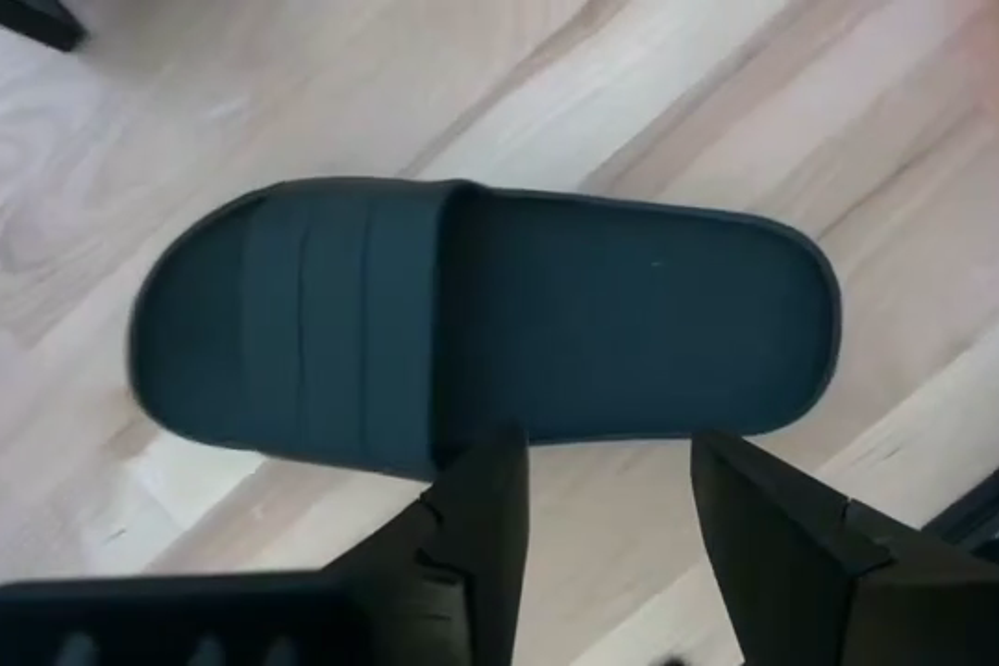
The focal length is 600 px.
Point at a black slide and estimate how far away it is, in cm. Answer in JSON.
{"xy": [376, 317], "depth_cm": 17.0}
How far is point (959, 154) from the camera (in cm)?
21.8
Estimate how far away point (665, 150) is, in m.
0.22
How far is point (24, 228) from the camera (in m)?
0.23
